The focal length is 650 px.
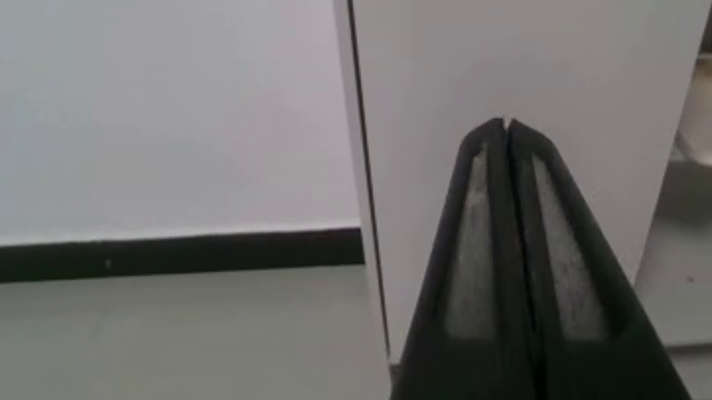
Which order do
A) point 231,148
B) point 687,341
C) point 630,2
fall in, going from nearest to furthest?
point 630,2
point 687,341
point 231,148

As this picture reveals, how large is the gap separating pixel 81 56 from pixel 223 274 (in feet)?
1.217

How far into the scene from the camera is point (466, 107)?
46.7 cm

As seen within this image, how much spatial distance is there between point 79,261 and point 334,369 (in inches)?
15.99

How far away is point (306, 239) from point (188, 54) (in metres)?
0.315

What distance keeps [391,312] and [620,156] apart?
0.258 metres

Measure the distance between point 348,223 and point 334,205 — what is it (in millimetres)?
34

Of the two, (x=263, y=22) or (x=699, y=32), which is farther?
(x=263, y=22)

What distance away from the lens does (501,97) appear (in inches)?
18.19

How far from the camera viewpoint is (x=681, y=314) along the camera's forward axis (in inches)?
28.18

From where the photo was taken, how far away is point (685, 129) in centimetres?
59.2

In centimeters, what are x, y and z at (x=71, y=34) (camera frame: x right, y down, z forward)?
(-31.2, -18.6, 77.1)

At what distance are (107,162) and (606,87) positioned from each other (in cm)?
66.6

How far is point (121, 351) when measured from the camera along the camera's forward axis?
37.12 inches

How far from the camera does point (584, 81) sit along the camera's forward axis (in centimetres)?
45.3

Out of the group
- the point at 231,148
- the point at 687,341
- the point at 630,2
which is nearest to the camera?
the point at 630,2

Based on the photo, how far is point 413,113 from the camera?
1.535ft

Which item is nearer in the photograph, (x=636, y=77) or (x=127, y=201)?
(x=636, y=77)

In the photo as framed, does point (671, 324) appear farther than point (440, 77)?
Yes

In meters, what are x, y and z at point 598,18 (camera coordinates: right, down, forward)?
(0.165, -0.123, 0.418)

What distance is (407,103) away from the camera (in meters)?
0.463

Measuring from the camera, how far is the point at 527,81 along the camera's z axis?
453 mm

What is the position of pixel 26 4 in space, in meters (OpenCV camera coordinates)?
(-0.350, -0.212, 0.750)
